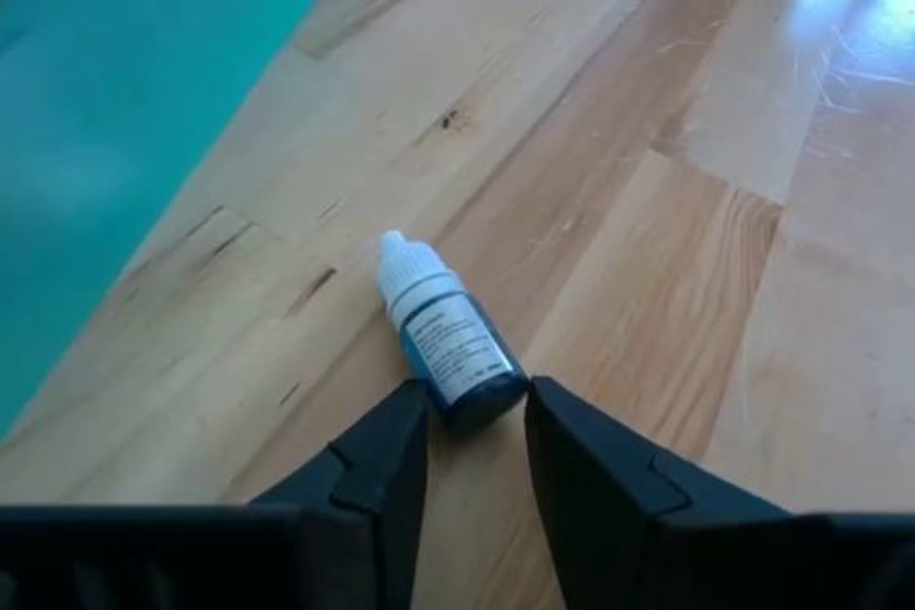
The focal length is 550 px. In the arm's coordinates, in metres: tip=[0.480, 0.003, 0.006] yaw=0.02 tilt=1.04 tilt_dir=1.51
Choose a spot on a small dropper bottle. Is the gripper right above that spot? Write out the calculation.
Small dropper bottle: at (448, 336)
Where the gripper would land: (481, 406)
Offset right in the image ~ -0.009 m
Offset up in the image ~ 0.009 m
Image right, in the arm's axes = (cos(yaw), sin(yaw)) = (cos(0.02), sin(0.02)) = (1.000, 0.020)
Image up, in the arm's axes = (-sin(yaw), cos(yaw)) = (-0.020, 1.000)
Move = offset right * image right + offset up * image up = -0.009 * (1.000, 0.020) + 0.009 * (-0.020, 1.000) = (-0.009, 0.009) m
Goal = tip + move = (0.480, 0.003) + (-0.009, 0.009) = (0.471, 0.012) m
Distance to move = sqrt((-0.009)**2 + 0.009**2) = 0.013 m
Lined up (within 0.02 m)? 0.013 < 0.02, so yes
